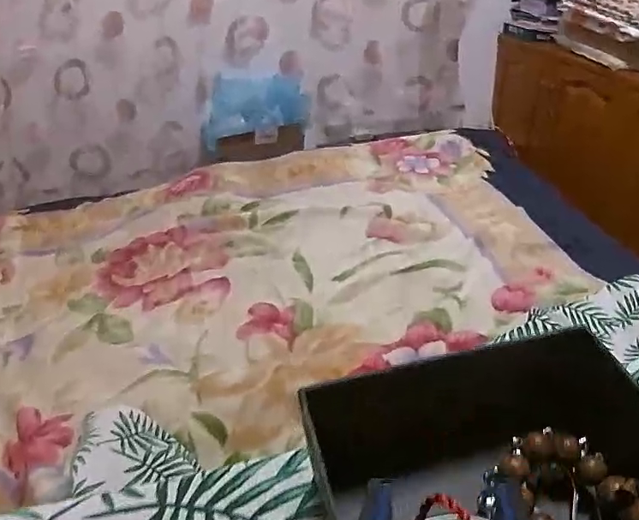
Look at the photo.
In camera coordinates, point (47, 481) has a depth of 0.529 metres.
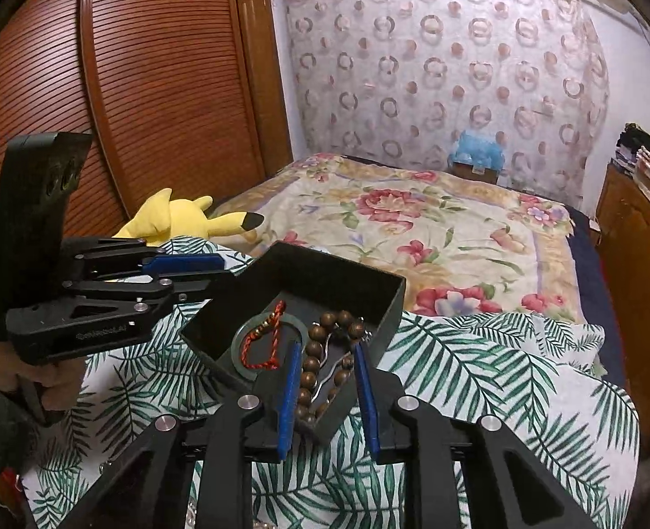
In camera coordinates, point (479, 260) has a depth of 0.699 metres.
